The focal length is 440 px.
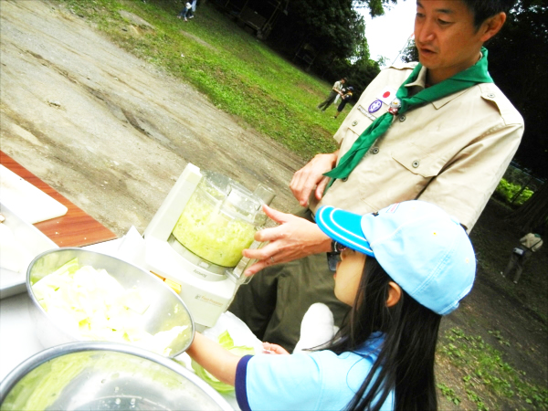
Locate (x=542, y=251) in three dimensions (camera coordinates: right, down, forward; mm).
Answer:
(8631, 1485, 14250)

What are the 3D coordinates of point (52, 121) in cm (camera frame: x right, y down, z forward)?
(-233, -89, 466)

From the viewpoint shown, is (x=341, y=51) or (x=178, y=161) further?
(x=341, y=51)

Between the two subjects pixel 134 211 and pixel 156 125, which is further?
pixel 156 125

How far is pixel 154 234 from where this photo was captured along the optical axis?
4.93 ft

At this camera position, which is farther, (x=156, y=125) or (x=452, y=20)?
(x=156, y=125)

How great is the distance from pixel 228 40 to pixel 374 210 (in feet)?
60.7

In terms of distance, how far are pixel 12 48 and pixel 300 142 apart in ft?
21.4

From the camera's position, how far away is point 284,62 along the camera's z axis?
81.8 ft

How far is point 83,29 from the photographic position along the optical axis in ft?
30.5

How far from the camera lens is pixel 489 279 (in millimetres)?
9508

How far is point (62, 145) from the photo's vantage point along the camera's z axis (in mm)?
4320

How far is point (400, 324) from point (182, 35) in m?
14.4

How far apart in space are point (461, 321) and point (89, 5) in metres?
11.1

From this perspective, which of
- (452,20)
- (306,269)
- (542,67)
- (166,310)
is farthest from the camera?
(542,67)

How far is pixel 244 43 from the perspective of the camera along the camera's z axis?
823 inches

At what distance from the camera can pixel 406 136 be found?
1.97 meters

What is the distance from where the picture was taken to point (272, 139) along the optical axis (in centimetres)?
972

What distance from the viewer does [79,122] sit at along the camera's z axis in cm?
502

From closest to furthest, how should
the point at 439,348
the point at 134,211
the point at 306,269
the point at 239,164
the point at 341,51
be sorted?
the point at 306,269 < the point at 134,211 < the point at 439,348 < the point at 239,164 < the point at 341,51

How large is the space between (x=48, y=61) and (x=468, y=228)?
21.2 ft

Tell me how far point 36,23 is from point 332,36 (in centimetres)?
2366

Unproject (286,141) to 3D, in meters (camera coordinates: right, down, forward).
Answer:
(0.28, -1.49, 10.23)
